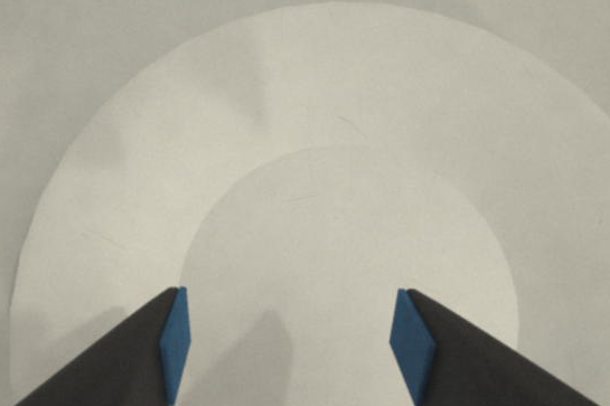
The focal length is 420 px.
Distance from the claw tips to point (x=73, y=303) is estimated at seven centimetres.
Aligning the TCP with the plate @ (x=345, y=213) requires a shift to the right.
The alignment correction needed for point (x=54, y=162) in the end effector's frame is nine centimetres left and two centimetres up.
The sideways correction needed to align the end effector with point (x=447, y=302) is six centimetres right.
